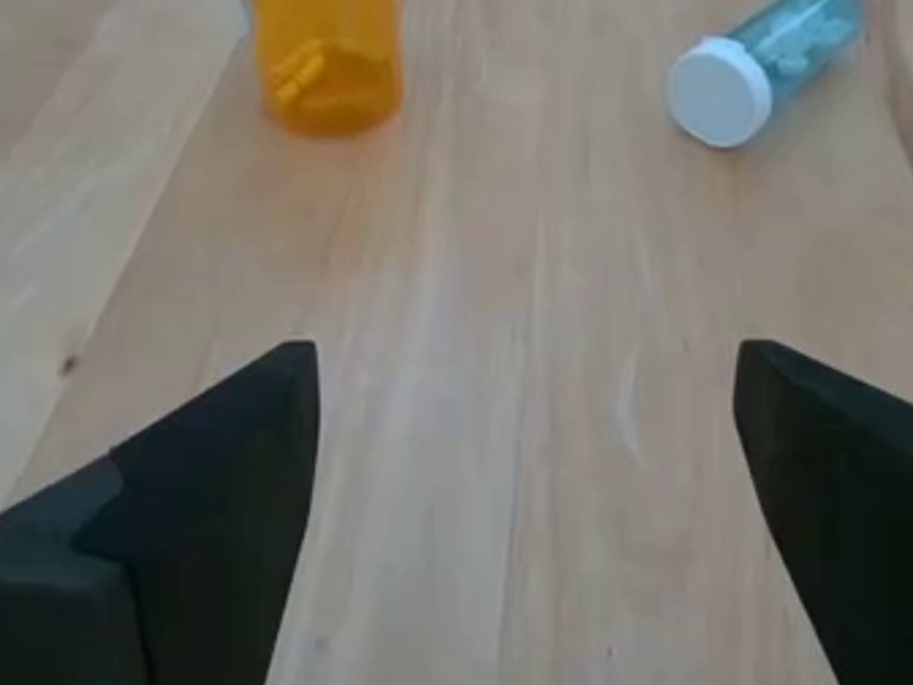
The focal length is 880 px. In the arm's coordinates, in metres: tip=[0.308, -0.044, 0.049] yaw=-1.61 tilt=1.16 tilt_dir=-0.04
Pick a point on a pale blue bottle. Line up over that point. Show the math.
Pale blue bottle: at (751, 69)
Where the gripper would land: (512, 592)
Error right in the image ≈ 0.062 m
Error up in the image ≈ 0.114 m
Image right, in the arm's axes = (cos(yaw), sin(yaw)) = (cos(-1.61), sin(-1.61)) = (-0.039, -0.999)
Image up, in the arm's axes = (-sin(yaw), cos(yaw)) = (0.999, -0.039)
Move = error right × image right + error up × image up = 0.062 × (-0.039, -0.999) + 0.114 × (0.999, -0.039) = (0.111, -0.066) m
Target = tip + move = (0.308, -0.044) + (0.111, -0.066) = (0.419, -0.110) m
Length of the move = √(0.111² + (-0.066)²) = 0.129 m
Lined up before moving (within 0.02 m)? 0.129 ≥ 0.02, so no
